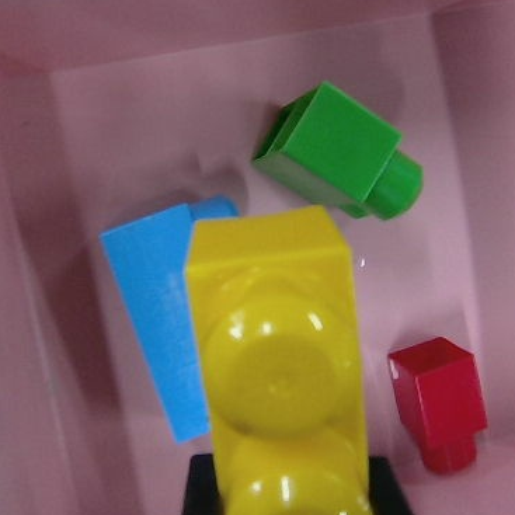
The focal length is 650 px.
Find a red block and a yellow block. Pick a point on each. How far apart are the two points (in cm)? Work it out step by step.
Red block: at (435, 373), depth ≈ 30.2 cm
Yellow block: at (270, 278), depth ≈ 13.6 cm
Difference in the image plane ≈ 9.6 cm
Depth difference = 30.2 - 13.6 = 16.6 cm
Straight-line distance = √(difference in the image plane² + depth difference²) = √(9.6² + 16.6²) = 19.2 cm
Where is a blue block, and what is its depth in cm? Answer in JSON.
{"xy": [146, 250], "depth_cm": 26.9}
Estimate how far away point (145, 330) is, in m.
0.27
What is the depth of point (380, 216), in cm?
27.0
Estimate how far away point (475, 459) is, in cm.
32.8
